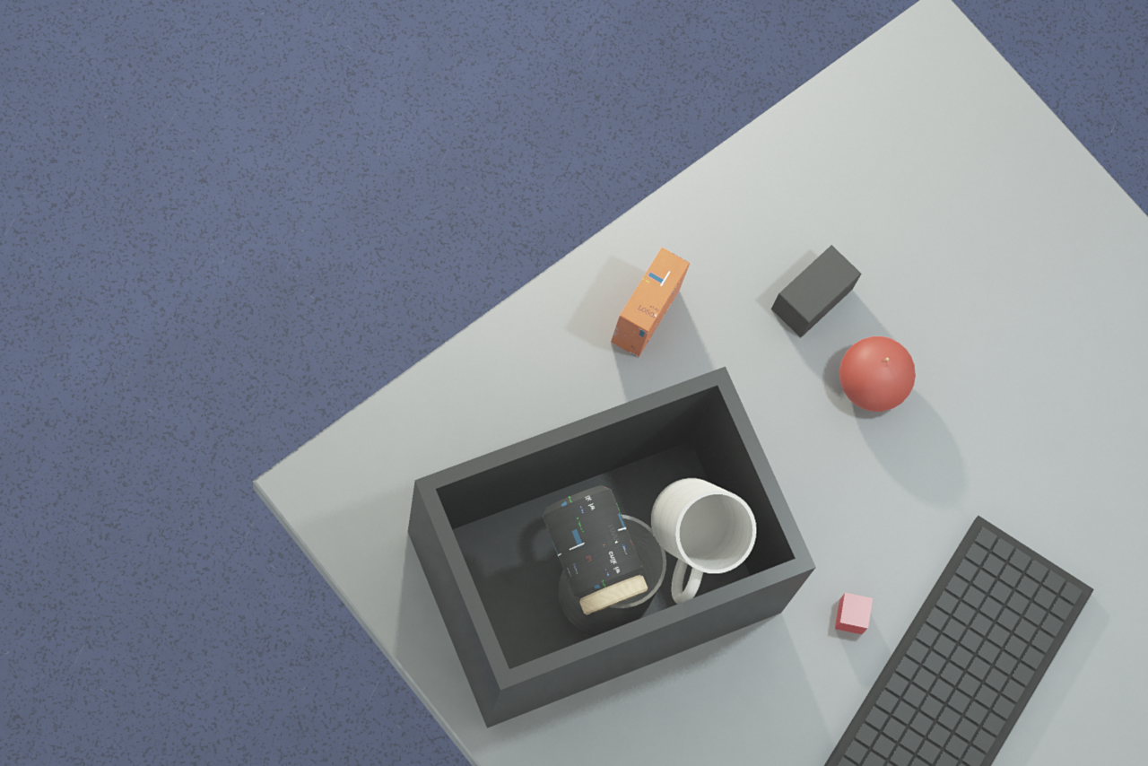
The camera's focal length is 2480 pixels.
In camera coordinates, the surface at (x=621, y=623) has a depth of 2.27m.
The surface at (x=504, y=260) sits 3.12m from the camera.
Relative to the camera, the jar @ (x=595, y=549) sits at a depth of 2.15m.
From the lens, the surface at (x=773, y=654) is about 2.33m away.
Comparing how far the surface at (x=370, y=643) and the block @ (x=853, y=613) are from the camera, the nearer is the block @ (x=853, y=613).
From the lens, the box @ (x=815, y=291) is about 2.41m away.
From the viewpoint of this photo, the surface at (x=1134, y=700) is 2.35m away.
